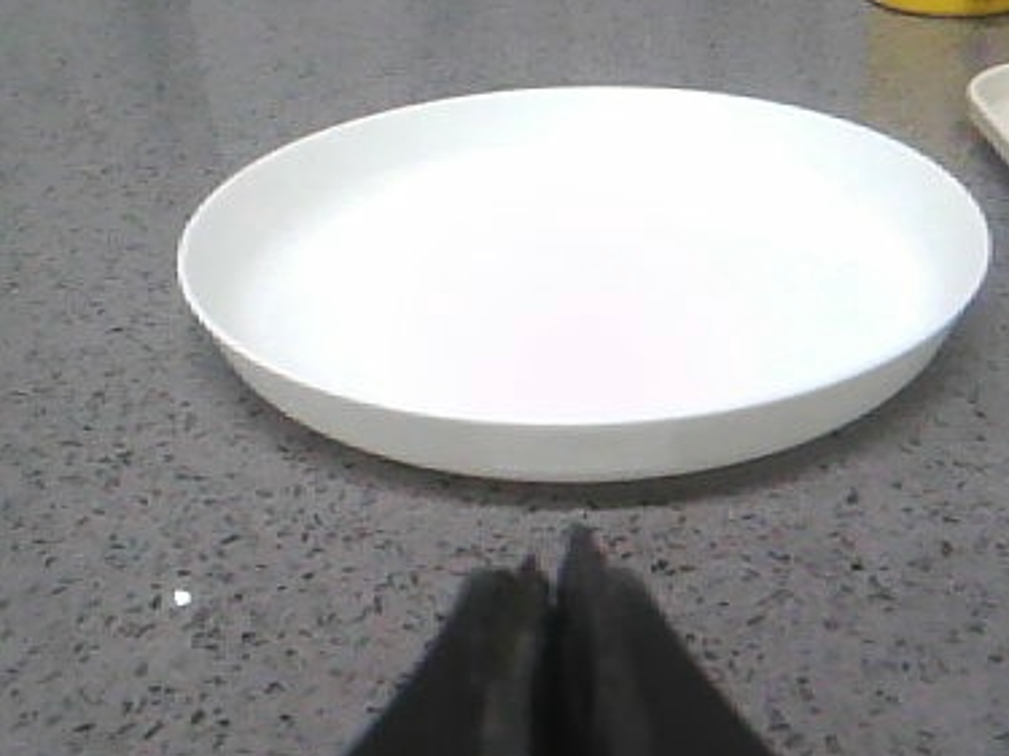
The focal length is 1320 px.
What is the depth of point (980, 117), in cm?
39.3
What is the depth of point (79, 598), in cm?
22.6
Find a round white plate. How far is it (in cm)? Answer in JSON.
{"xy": [582, 267], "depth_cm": 33.4}
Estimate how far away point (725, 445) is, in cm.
24.3
